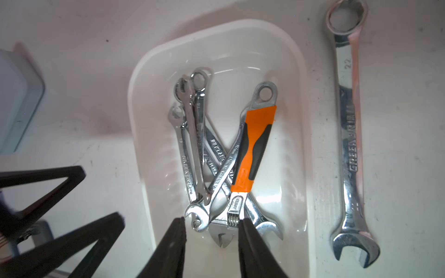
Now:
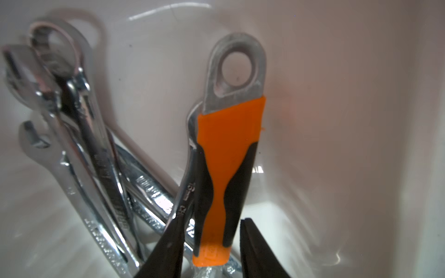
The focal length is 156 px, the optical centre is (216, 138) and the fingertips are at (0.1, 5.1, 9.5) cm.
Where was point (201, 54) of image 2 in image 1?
[251, 87]
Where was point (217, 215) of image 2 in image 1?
[248, 159]
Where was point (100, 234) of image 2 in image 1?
[187, 165]
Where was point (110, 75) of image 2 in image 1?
[211, 92]
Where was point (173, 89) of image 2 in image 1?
[236, 101]
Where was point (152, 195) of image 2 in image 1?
[216, 150]
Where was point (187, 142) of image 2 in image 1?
[238, 127]
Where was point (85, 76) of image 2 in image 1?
[204, 91]
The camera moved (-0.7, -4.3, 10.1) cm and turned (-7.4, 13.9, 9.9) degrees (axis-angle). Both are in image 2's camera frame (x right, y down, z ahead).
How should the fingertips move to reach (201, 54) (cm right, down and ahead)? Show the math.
Match in image 1: (251, 87)
Lens distortion: small
Corrected for the turn = (251, 87) rotated by (7.4, -13.9, -9.9) degrees = (202, 63)
Disparity in y = 63 - 54 = 9 px, too small to triangulate
Depth by eye ≈ 8.1 cm
Right of the camera ≈ -0.7 cm
Down from the camera ≈ -4.1 cm
From the fingertips = (right, down, depth) - fingertips = (-0.7, -4.1, 8.1) - (0.1, 5.1, 9.5) = (-0.8, -9.2, -1.4) cm
Between the fingers? no
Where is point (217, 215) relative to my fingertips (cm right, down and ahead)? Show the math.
Match in image 1: (248, 159)
Lens distortion: small
Corrected for the turn = (248, 159) rotated by (7.4, -13.9, -9.9) degrees = (211, 136)
Disparity in y = 136 - 215 = -79 px
Pixels from centre = 136 - 138 = -2 px
Depth = (focal length × move down - pixels from centre × move ahead) / disparity = (156 × (-4.3) - (-2) × 10.1) / (-79) = (-670.8 - (-20.2)) / (-79) = -650.6 / (-79) = 8.2 cm
Right of the camera ≈ 0.1 cm
Down from the camera ≈ 3.8 cm
From the fingertips = (right, down, depth) - fingertips = (0.1, 3.8, 8.2) - (0.1, 5.1, 9.5) = (0.0, -1.3, -1.3) cm
Between the fingers? maybe
